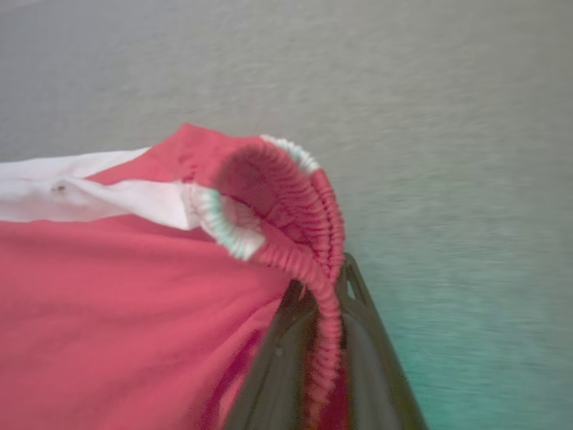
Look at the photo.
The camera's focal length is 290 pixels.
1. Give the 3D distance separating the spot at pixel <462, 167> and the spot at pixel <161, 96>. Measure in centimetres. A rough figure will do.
The distance of the spot at pixel <462, 167> from the spot at pixel <161, 96> is about 17cm.
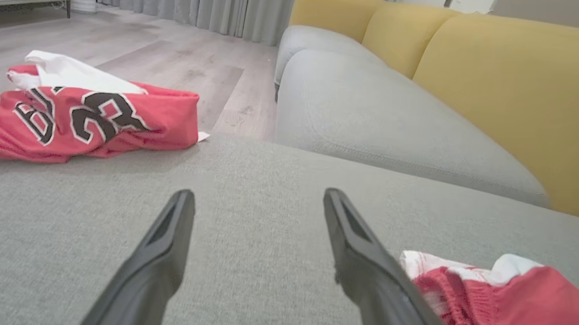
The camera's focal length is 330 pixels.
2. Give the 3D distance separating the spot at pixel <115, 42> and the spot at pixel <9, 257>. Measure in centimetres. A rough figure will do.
The distance of the spot at pixel <115, 42> from the spot at pixel <9, 257> is about 239cm.
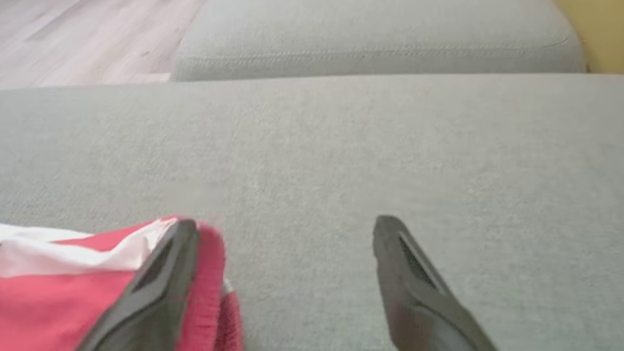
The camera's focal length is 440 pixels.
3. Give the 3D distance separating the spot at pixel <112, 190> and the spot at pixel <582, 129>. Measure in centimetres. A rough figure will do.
The distance of the spot at pixel <112, 190> from the spot at pixel <582, 129> is about 34cm.
